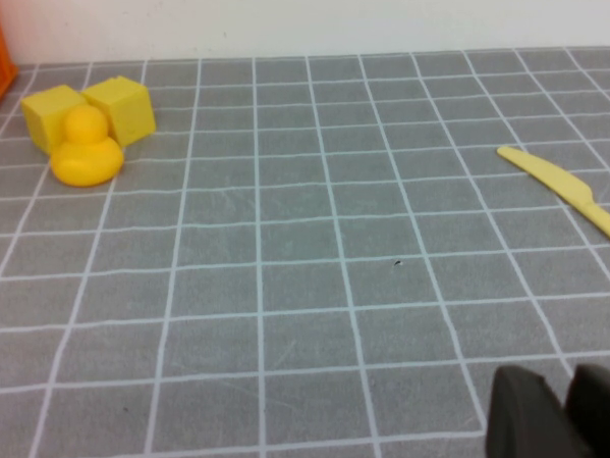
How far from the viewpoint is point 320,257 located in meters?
0.379

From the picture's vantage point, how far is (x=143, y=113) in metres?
0.476

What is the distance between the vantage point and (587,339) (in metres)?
0.332

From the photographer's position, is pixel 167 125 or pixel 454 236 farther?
pixel 167 125

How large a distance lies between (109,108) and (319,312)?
225 mm

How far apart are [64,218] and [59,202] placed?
0.065 ft

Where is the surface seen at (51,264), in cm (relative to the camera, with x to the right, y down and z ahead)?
(-15.1, 2.1, 37.0)

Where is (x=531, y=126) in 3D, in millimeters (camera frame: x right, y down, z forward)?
(186, -84, 514)

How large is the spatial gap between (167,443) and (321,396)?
74mm

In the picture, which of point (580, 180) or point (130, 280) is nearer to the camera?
point (130, 280)

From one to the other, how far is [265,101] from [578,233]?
0.908 feet

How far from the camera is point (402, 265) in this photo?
375 millimetres

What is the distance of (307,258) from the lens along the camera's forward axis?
378 mm

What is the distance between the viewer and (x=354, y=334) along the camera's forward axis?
1.084 feet

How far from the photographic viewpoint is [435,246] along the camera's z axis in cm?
39.0

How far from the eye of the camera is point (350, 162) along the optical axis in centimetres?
46.6

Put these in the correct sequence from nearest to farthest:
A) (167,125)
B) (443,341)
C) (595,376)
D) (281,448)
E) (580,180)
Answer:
(595,376), (281,448), (443,341), (580,180), (167,125)

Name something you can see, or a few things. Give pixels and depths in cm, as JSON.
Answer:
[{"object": "yellow knife", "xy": [575, 198], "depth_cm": 43.2}]
